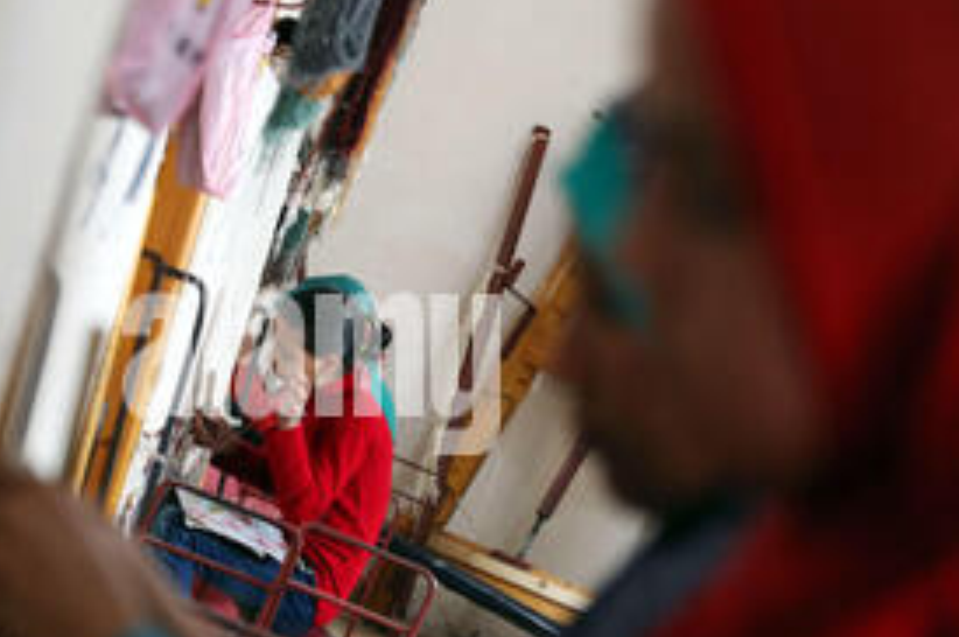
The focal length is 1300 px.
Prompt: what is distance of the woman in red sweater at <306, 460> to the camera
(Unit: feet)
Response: 9.3

